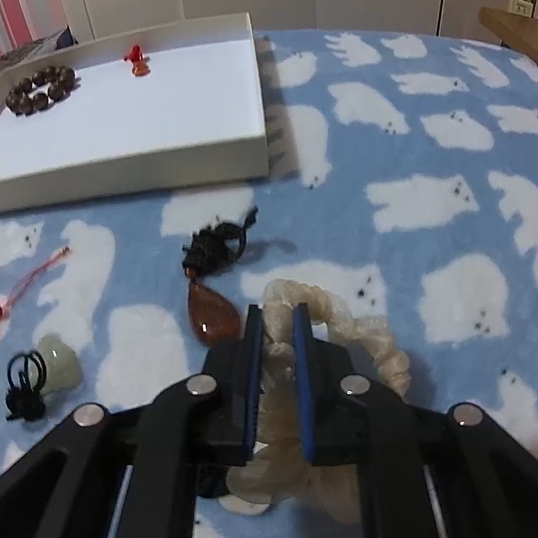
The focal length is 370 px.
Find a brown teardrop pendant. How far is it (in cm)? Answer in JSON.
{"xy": [213, 315], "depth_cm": 17.5}
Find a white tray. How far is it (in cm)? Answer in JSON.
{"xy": [186, 123], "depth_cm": 28.8}
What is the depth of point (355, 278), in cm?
19.1
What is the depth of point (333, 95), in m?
0.299
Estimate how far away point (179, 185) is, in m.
0.237
